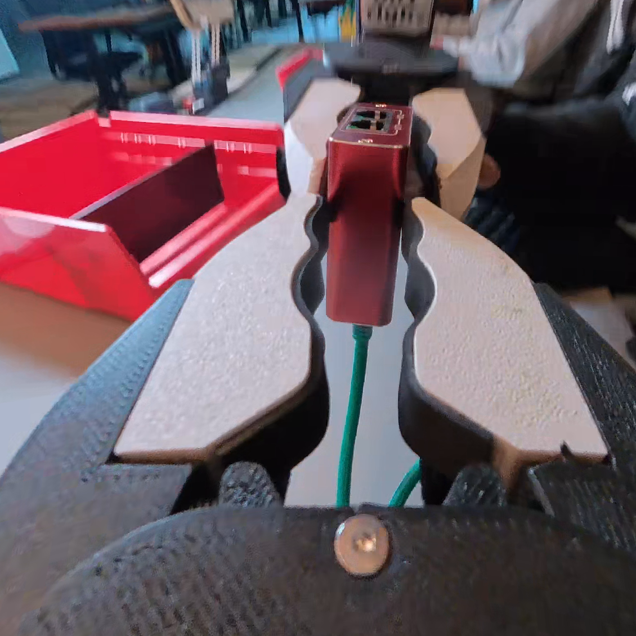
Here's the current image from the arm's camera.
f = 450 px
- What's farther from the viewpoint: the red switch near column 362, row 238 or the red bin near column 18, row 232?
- The red bin
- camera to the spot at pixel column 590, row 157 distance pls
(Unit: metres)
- Around 0.330 metres
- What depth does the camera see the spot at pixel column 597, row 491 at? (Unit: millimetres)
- Around 60 millimetres
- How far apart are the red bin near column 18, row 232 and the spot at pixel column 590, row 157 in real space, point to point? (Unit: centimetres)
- Around 46.0 centimetres
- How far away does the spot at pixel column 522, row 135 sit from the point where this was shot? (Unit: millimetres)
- Around 316 millimetres
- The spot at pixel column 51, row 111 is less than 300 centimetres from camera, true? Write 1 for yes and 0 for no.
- 0
